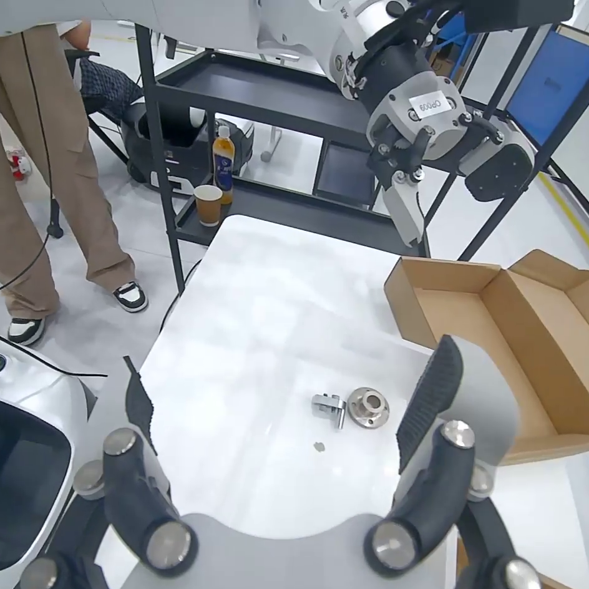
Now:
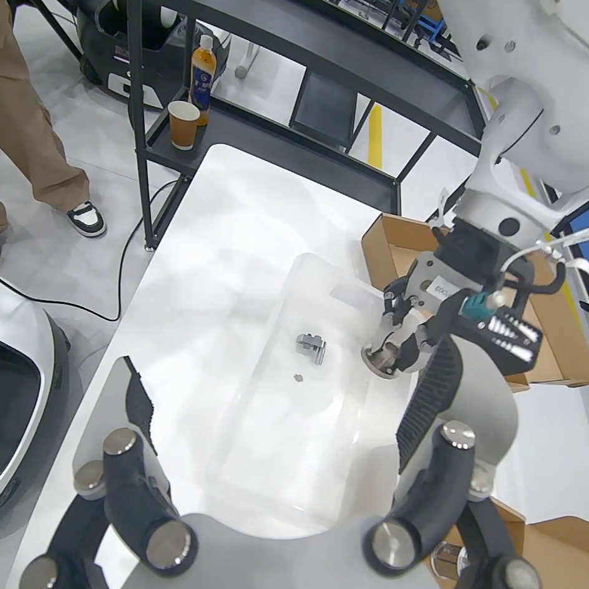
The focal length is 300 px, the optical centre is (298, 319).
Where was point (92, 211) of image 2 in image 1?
[135, 289]
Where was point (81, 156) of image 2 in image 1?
[130, 243]
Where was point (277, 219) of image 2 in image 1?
[291, 276]
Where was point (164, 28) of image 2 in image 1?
[194, 127]
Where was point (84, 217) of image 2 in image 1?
[128, 295]
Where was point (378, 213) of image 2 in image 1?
[398, 257]
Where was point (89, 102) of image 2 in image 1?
[135, 197]
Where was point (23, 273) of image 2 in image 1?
[66, 350]
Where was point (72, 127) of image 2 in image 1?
[123, 219]
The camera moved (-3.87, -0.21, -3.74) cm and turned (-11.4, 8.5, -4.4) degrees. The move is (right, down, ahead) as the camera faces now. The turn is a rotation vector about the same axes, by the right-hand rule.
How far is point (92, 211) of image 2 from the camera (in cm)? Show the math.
Match in image 1: (135, 289)
Lens distortion: too large to triangulate
Estimated depth ~ 95.8 cm
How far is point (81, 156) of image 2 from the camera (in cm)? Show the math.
Match in image 1: (130, 243)
Lens distortion: too large to triangulate
Estimated depth ~ 106.2 cm
